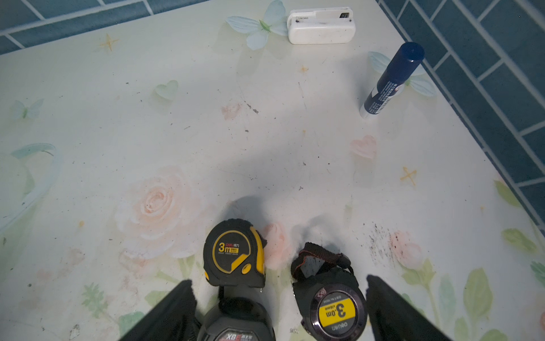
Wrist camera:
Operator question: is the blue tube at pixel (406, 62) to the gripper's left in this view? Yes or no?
No.
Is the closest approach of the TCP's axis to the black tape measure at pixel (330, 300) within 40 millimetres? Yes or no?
No.
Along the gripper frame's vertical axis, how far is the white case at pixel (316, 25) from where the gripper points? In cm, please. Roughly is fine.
Up 15 centimetres.
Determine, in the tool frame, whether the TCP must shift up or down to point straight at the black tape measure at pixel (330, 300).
Down.
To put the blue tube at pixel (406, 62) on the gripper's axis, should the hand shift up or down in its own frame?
Up.
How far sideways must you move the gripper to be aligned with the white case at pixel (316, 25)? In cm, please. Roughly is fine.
Right 6 centimetres.
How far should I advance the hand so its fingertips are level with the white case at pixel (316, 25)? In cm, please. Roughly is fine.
30 centimetres.
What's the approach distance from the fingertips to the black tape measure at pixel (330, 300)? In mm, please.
47 millimetres.
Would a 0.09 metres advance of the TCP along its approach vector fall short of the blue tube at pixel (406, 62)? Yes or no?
Yes.
